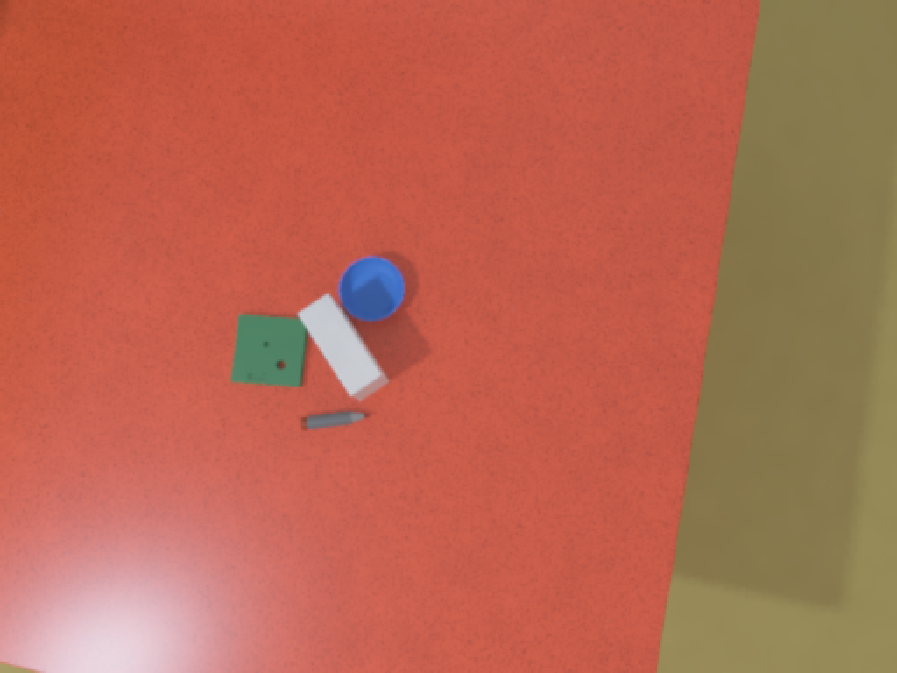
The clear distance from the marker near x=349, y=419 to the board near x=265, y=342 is 4.0 cm.
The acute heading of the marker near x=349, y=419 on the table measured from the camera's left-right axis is 7°.
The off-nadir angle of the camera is 10°.
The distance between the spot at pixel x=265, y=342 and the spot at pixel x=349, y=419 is 15.7 cm.
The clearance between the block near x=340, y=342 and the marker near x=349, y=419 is 1.6 cm.
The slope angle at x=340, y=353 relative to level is 0°.
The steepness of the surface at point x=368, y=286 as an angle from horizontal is 0°.
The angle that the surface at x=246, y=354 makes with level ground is 0°.
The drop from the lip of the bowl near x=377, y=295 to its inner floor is 1.9 cm.
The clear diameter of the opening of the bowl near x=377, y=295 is 8.3 cm.
